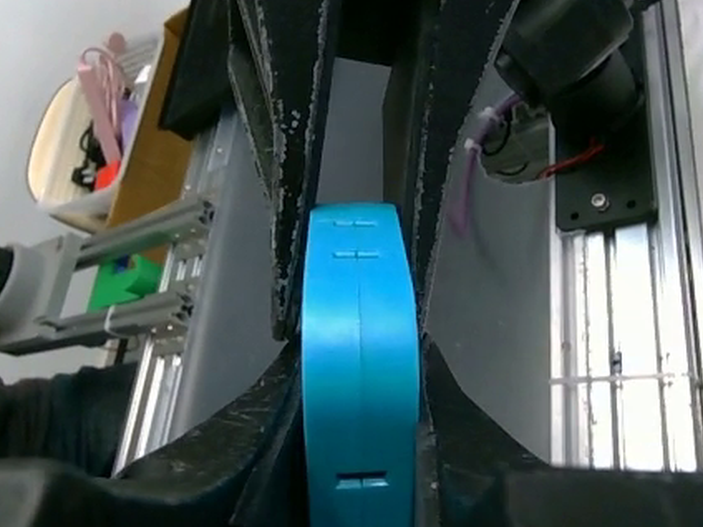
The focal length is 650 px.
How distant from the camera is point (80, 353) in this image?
1165mm

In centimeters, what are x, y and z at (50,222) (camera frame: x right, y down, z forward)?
(-59.9, -8.1, 133.2)

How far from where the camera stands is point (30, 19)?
1810 millimetres

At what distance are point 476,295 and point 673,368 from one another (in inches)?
6.09

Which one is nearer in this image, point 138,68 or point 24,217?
point 138,68

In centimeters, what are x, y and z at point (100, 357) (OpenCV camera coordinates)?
(-42.7, 16.0, 113.3)

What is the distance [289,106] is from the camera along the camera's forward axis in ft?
0.381

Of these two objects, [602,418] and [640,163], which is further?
[640,163]

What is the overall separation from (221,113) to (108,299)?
0.278 metres

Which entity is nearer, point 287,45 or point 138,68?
point 287,45

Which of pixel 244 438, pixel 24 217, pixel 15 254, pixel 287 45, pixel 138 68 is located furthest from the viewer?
pixel 24 217

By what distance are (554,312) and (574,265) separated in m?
0.036

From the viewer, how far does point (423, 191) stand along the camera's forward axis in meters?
0.122

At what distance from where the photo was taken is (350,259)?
0.106 meters

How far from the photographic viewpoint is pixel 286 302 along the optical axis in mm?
127

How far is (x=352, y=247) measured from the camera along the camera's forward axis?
109 mm

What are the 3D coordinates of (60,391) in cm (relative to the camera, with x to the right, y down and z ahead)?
(-46.2, 20.5, 106.0)

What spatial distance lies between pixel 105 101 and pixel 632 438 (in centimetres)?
112.8

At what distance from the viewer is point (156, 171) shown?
1.033m

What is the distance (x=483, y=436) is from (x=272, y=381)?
1.49 inches

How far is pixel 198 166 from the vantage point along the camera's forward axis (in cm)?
84.7

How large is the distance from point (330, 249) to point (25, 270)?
0.891 meters

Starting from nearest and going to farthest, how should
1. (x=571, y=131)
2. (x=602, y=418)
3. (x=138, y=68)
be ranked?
(x=602, y=418) < (x=571, y=131) < (x=138, y=68)
